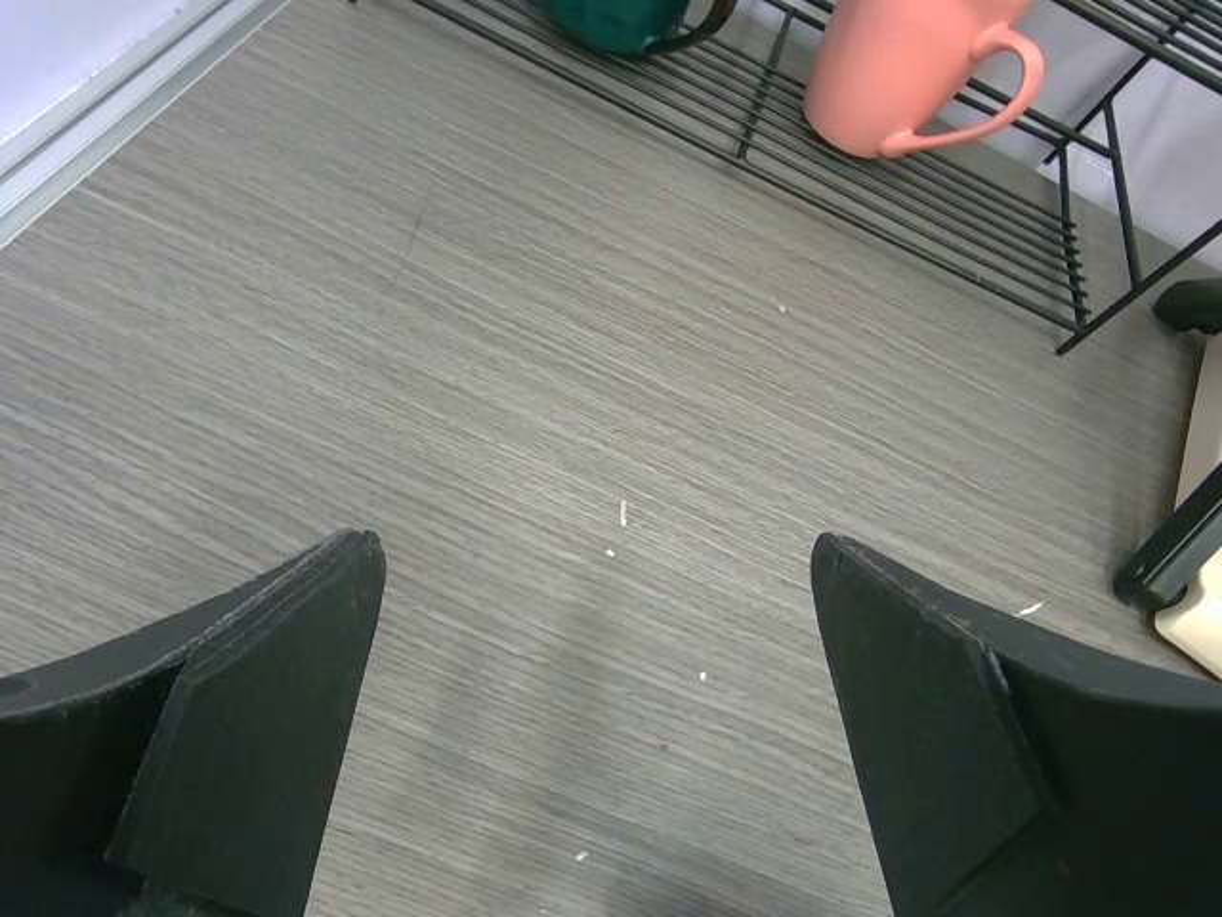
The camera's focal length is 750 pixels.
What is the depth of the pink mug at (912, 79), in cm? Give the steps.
Actual span: about 10.9 cm
Edges: (810, 79), (1039, 79)
Apparent span = 1039 - 810 = 229 px
Distance from the camera = focal length * actual span / apparent span = 750 * 10.9 / 229 = 35.7 cm
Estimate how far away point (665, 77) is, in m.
0.410
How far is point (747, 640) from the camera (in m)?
0.277
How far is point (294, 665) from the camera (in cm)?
10.4
